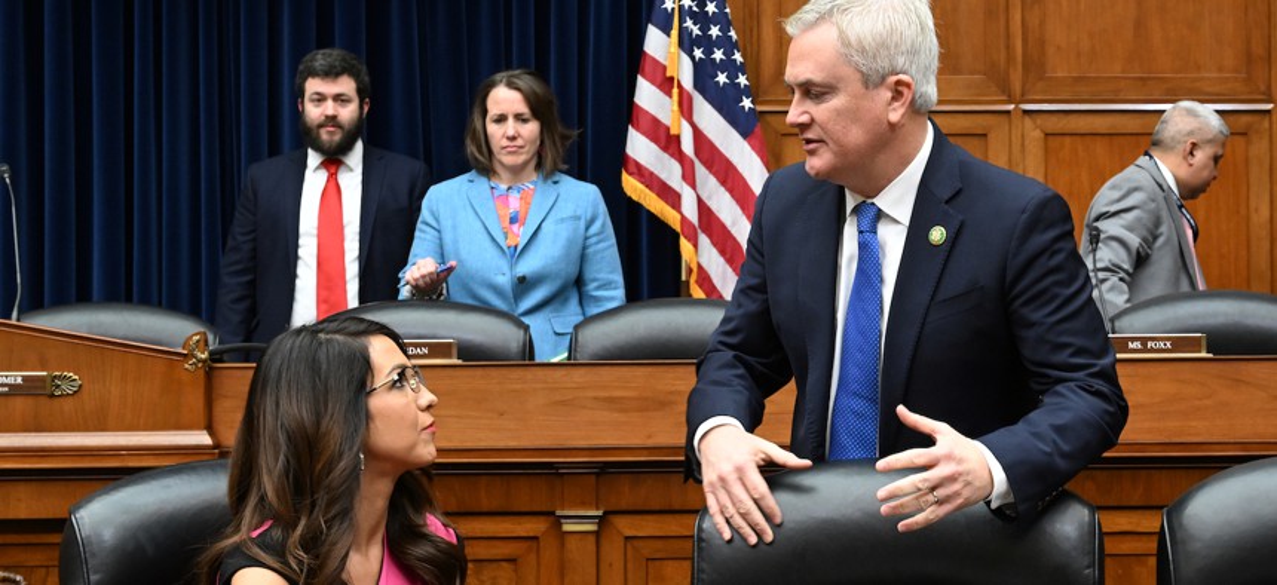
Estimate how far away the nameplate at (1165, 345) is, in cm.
395.7
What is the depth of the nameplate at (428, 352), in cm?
390.2
